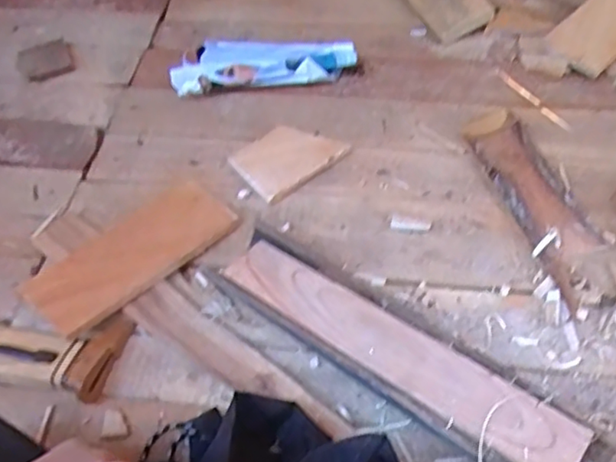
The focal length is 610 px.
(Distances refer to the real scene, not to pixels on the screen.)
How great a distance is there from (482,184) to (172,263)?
0.398 meters

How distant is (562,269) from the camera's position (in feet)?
2.183

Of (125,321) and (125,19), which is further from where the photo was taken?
(125,19)

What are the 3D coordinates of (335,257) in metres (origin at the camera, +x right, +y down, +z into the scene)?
(0.033, 0.031, 0.713)

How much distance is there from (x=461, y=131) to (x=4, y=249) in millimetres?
622

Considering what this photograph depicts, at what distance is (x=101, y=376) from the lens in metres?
0.642

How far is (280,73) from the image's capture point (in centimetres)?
88.7

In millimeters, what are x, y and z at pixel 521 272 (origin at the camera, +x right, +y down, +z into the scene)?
(243, 47, 681)

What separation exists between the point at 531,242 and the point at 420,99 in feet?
0.933

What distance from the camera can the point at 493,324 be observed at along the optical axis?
64.6 cm

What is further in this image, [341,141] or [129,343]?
[341,141]

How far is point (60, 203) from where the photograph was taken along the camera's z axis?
808 mm

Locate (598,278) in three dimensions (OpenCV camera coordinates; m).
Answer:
(0.325, 0.053, 0.667)

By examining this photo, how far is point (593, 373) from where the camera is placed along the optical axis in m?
0.607

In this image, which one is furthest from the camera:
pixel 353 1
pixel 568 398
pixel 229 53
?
pixel 353 1

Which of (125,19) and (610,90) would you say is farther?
(125,19)

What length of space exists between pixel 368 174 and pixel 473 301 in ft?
0.737

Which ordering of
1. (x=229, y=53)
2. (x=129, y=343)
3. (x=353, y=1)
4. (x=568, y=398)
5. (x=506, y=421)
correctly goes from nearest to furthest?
(x=506, y=421)
(x=568, y=398)
(x=129, y=343)
(x=229, y=53)
(x=353, y=1)

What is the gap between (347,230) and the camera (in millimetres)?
741

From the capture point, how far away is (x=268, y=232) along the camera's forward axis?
2.270ft

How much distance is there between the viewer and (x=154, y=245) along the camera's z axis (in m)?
0.720

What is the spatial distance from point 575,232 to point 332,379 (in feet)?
1.071

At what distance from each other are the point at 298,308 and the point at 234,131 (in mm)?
342
